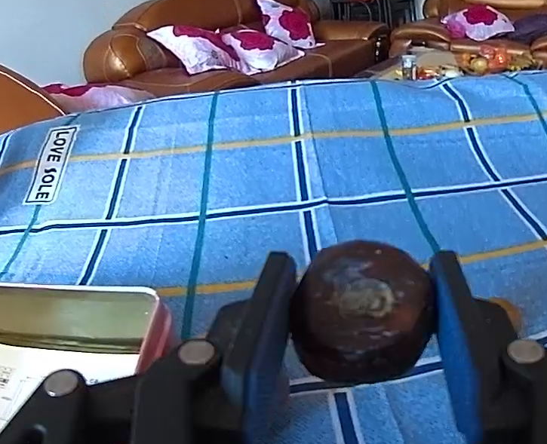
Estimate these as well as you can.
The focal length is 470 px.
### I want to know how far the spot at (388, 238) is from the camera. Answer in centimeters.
30.0

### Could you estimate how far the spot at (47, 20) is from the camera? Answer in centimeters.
209.8

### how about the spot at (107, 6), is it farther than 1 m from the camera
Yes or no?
yes

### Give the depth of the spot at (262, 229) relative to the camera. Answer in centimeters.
32.4

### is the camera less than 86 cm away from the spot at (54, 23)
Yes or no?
no

